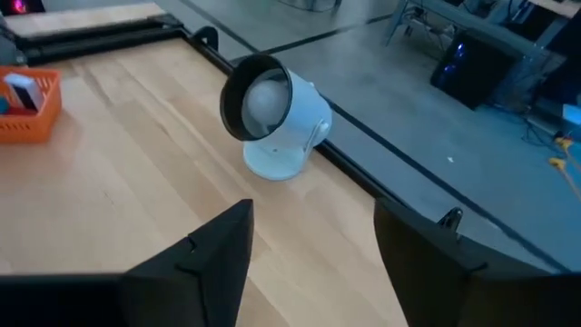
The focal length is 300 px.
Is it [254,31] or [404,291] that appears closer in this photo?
[404,291]

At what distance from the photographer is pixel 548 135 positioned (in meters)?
2.521

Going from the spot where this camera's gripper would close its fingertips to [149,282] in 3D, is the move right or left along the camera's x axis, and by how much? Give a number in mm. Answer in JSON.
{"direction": "left", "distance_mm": 30}

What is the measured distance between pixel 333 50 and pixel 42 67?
98.10 inches

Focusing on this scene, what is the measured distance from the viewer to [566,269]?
5.206 feet

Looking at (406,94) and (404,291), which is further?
(406,94)

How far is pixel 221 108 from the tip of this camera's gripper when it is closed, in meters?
0.306

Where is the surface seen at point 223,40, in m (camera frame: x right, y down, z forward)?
(-0.537, -0.991, 2.419)

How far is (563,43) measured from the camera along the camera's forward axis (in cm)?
250.1

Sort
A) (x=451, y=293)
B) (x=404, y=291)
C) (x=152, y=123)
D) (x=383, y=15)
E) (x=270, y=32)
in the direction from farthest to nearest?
(x=383, y=15) > (x=270, y=32) > (x=152, y=123) > (x=404, y=291) > (x=451, y=293)

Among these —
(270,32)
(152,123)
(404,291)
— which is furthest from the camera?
(270,32)

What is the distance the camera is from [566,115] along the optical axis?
8.288 feet

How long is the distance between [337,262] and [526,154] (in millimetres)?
2563

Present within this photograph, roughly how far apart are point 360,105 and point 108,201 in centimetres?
203.0

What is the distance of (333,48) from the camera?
2736 millimetres

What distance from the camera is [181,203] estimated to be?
1.333 ft

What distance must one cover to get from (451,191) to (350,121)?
77.5 centimetres

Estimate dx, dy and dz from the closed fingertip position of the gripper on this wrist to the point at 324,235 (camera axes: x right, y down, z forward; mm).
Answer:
(40, 87, 309)

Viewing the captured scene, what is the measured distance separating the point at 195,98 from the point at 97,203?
0.260 meters

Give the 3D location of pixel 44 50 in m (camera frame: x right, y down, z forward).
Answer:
(-0.449, -0.203, 0.538)

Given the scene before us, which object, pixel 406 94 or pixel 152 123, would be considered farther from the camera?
pixel 406 94

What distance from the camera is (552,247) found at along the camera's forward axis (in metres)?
1.670

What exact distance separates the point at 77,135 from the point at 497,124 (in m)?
2.902

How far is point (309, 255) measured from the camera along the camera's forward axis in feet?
1.291

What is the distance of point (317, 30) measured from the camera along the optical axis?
291.8 cm

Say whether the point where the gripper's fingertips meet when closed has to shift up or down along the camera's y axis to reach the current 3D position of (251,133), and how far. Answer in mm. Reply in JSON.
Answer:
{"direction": "up", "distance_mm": 57}

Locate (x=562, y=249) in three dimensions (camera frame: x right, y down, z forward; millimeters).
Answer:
(1568, 507, 1680)
